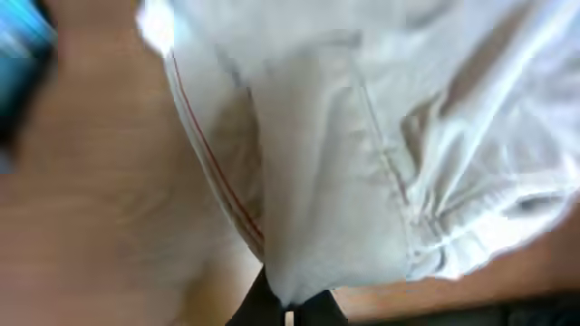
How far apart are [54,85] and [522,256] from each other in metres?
0.602

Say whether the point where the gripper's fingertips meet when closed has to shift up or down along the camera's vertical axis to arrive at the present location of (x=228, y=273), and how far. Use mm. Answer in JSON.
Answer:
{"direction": "down", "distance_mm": 97}

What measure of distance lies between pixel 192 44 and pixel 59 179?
0.632ft

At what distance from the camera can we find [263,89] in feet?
0.977

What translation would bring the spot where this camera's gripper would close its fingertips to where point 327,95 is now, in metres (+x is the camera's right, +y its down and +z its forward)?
(0.037, -0.102, 0.200)

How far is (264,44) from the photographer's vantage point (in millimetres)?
294

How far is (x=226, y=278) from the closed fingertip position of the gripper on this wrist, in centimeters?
28.4

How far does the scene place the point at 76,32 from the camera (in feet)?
0.885

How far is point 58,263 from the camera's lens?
0.314 metres

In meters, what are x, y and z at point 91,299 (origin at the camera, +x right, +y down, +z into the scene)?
(-0.225, 0.153, 0.329)

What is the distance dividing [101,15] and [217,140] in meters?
0.155

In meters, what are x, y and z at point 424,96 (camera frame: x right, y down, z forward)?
(0.147, -0.075, 0.323)

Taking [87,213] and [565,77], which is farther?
[565,77]

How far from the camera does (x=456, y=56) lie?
32.5 centimetres

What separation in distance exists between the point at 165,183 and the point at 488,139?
36.9cm

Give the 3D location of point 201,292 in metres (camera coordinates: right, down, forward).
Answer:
(-0.107, 0.152, 0.348)

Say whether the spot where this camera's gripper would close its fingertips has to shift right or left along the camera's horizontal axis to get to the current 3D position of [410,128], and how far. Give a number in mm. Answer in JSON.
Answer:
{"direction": "right", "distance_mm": 131}

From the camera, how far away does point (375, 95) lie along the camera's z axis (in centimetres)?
31.3

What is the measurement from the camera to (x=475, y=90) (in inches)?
12.80

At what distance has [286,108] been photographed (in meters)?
0.291

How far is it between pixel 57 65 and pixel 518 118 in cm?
49.8

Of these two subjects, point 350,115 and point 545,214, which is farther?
point 545,214

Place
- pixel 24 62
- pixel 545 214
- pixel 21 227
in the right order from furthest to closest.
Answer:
pixel 545 214 > pixel 21 227 > pixel 24 62

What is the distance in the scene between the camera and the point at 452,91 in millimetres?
325

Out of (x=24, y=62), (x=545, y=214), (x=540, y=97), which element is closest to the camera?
(x=24, y=62)

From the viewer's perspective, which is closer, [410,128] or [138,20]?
[138,20]
